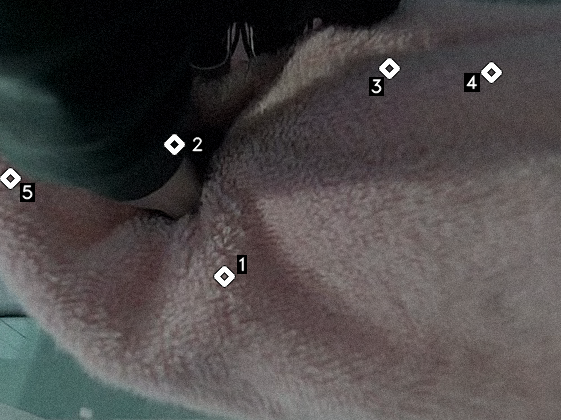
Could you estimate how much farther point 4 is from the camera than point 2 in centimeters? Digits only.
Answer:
2.4
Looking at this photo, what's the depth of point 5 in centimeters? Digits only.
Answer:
7.1
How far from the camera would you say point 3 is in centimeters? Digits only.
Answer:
8.8
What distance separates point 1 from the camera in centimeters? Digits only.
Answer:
7.6
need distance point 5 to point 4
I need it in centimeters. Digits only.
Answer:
11.9
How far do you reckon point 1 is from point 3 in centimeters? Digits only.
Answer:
6.2
